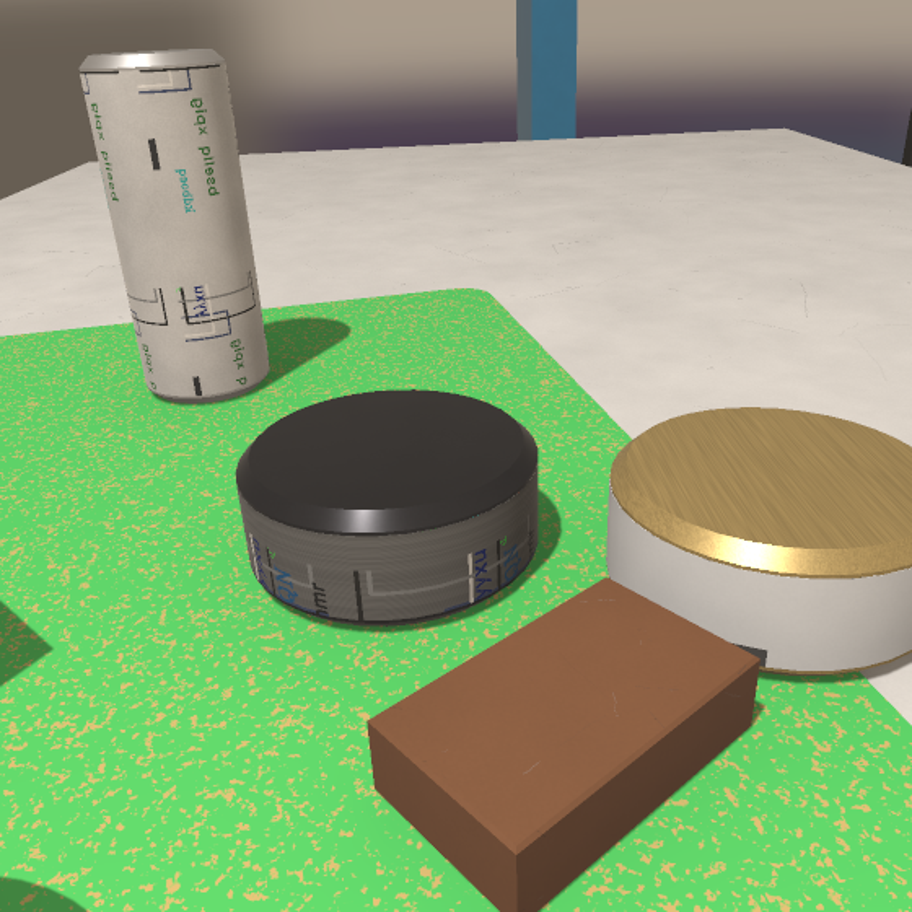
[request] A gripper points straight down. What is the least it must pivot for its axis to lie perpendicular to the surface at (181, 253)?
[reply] Approximately 90°
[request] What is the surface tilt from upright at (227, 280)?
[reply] Approximately 0°
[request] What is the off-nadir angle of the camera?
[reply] Approximately 64°
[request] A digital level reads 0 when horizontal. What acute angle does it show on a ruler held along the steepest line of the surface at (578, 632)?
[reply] Approximately 0°
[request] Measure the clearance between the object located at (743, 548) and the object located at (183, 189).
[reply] Approximately 18.5 cm
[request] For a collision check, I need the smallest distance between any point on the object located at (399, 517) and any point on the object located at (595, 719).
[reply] Approximately 2.9 cm
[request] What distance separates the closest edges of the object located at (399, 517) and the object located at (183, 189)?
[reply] Approximately 9.9 cm
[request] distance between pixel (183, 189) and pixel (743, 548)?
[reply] Approximately 24.6 cm
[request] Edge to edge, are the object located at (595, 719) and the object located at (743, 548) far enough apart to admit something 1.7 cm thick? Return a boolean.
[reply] False
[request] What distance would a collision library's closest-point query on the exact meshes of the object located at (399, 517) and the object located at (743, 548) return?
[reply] Approximately 2.0 cm
